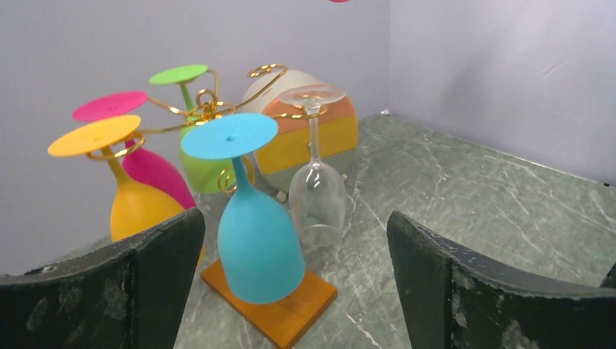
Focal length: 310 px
1. Tell me if the rack @ column 207, row 109 is further right than the fingers.
no
2. how far in front of the tool tip is the rack @ column 207, row 109, along the approach
Tell me briefly.
The rack @ column 207, row 109: 7.5 inches.
